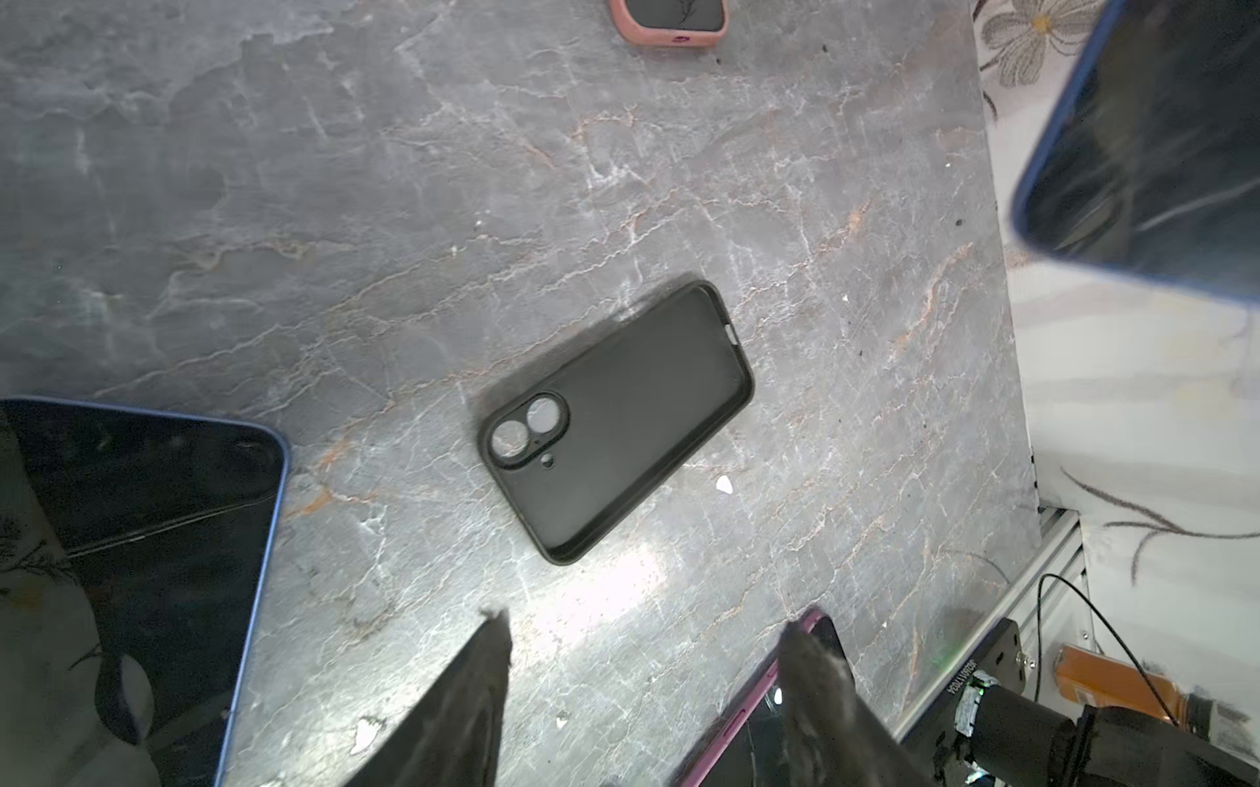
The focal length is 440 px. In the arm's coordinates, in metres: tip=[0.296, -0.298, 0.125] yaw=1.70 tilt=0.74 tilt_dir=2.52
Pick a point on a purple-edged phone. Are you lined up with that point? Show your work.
Purple-edged phone: pixel (743, 709)
Spot straight below the gripper: (500, 526)
Offset right in the picture ≈ 0.138 m
Offset up in the picture ≈ -0.114 m
Picture right, in the arm's axes = (cos(yaw), sin(yaw)) = (cos(1.70), sin(1.70)) = (-0.129, 0.992)
Picture up, in the arm's axes = (-sin(yaw), cos(yaw)) = (-0.992, -0.129)
Move = offset right × picture right + offset up × picture up = 0.138 × (-0.129, 0.992) + (-0.114) × (-0.992, -0.129) = (0.095, 0.152) m
Goal = tip + move = (0.296, -0.298) + (0.095, 0.152) = (0.391, -0.146) m
Length of the move = √(0.095² + 0.152²) = 0.179 m
Lined up (within 0.02 m)? 0.179 ≥ 0.02, so no
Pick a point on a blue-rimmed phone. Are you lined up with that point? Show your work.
Blue-rimmed phone: pixel (136, 545)
Spot straight below the gripper: (500, 526)
Offset right in the picture ≈ -0.108 m
Offset up in the picture ≈ 0.010 m (measured parallel to the ground, though from here the point appears below the landing spot)
Picture right, in the arm's axes = (cos(yaw), sin(yaw)) = (cos(1.70), sin(1.70)) = (-0.129, 0.992)
Picture up, in the arm's axes = (-sin(yaw), cos(yaw)) = (-0.992, -0.129)
Move = offset right × picture right + offset up × picture up = -0.108 × (-0.129, 0.992) + 0.010 × (-0.992, -0.129) = (0.004, -0.108) m
Goal = tip + move = (0.296, -0.298) + (0.004, -0.108) = (0.300, -0.406) m
Length of the move = √(0.004² + (-0.108)²) = 0.108 m
Lined up (within 0.02 m)? 0.108 ≥ 0.02, so no
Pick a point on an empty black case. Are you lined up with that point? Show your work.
Empty black case: pixel (627, 422)
Spot straight below the gripper: (500, 526)
Offset right in the picture ≈ 0.063 m
Offset up in the picture ≈ 0.042 m
Picture right, in the arm's axes = (cos(yaw), sin(yaw)) = (cos(1.70), sin(1.70)) = (-0.129, 0.992)
Picture up, in the arm's axes = (-sin(yaw), cos(yaw)) = (-0.992, -0.129)
Move = offset right × picture right + offset up × picture up = 0.063 × (-0.129, 0.992) + 0.042 × (-0.992, -0.129) = (-0.050, 0.057) m
Goal = tip + move = (0.296, -0.298) + (-0.050, 0.057) = (0.246, -0.241) m
Length of the move = √((-0.050)² + 0.057²) = 0.076 m
Lined up (within 0.02 m)? 0.076 ≥ 0.02, so no
